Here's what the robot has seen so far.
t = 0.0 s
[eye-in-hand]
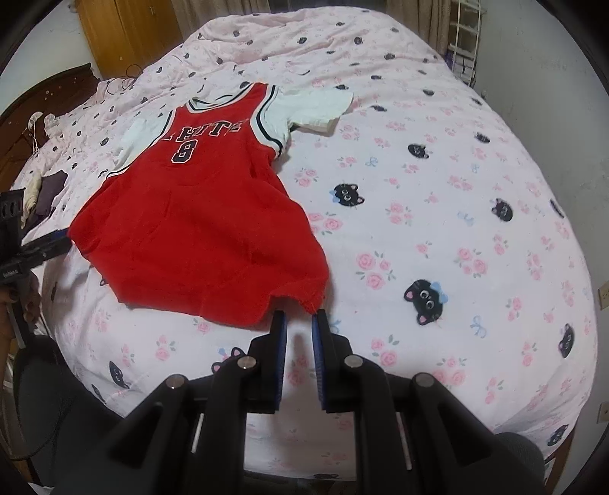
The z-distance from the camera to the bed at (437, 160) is 0.228 metres.
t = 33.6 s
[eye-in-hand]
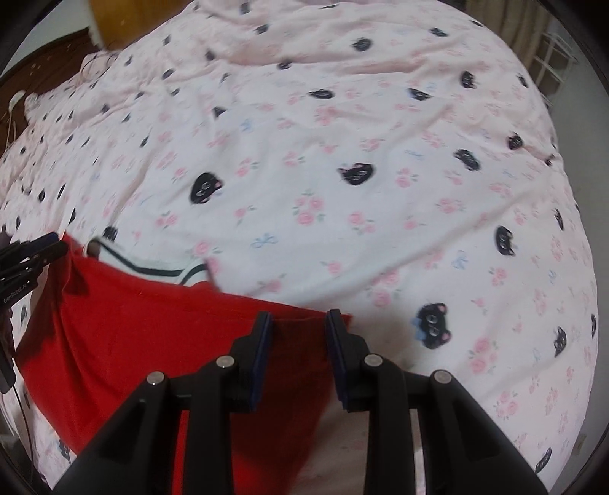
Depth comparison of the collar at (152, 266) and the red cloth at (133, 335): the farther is the collar.
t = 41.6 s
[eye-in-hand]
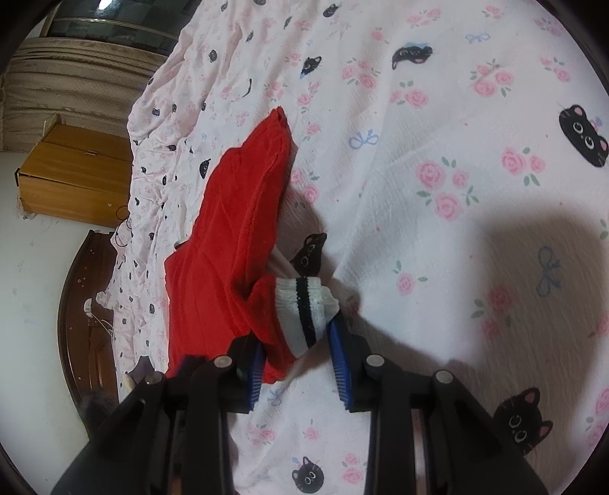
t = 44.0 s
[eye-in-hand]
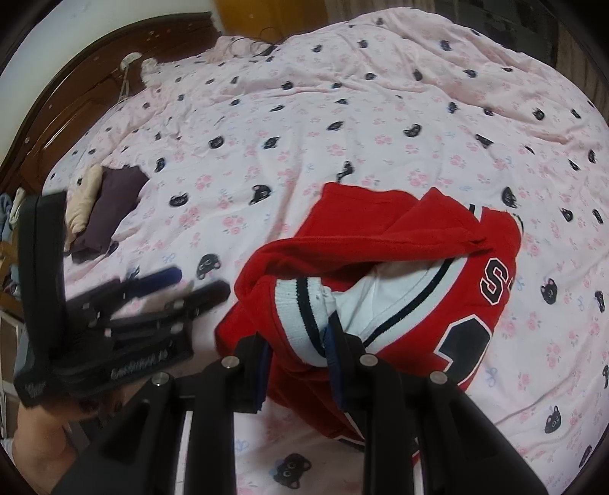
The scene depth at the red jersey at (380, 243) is 0.116 metres.
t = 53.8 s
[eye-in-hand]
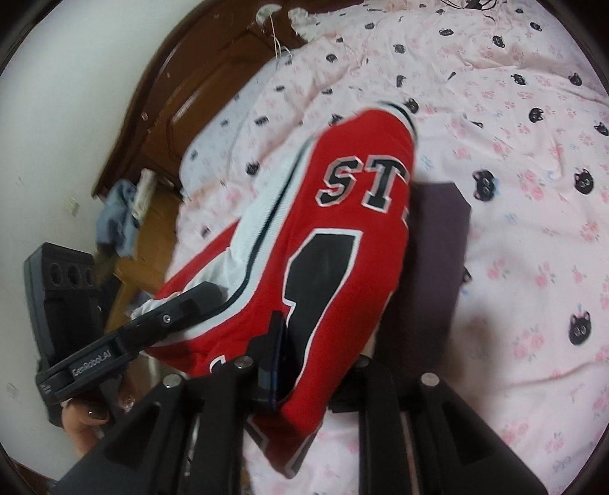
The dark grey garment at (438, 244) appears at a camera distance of 0.143 metres.
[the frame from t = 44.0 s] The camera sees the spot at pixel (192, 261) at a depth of 0.245 metres.
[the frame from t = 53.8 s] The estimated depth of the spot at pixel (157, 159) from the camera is 0.773 metres.
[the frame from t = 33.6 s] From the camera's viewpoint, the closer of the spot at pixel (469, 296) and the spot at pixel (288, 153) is the spot at pixel (469, 296).
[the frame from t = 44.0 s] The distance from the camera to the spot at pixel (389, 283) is 0.115 metres.
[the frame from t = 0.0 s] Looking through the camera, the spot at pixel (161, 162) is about 0.268 metres away.
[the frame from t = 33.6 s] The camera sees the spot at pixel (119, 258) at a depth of 0.167 metres.
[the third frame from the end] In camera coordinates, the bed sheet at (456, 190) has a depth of 0.080 metres.
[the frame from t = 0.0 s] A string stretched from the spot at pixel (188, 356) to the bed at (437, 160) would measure 0.324 metres.
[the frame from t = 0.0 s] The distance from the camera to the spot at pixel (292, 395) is 0.139 metres.
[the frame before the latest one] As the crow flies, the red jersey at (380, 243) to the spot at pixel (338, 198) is 0.124 metres.
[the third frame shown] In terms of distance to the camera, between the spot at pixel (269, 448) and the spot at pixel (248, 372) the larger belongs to the spot at pixel (269, 448).
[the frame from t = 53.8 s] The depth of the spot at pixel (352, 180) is 0.110 metres.
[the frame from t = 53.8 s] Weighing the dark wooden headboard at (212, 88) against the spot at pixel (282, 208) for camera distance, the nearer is the spot at pixel (282, 208).
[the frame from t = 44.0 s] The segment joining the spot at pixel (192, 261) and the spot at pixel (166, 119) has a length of 0.625 metres.
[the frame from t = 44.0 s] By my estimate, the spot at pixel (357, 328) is 0.105 metres from the camera.
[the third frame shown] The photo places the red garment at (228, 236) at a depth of 0.179 metres.
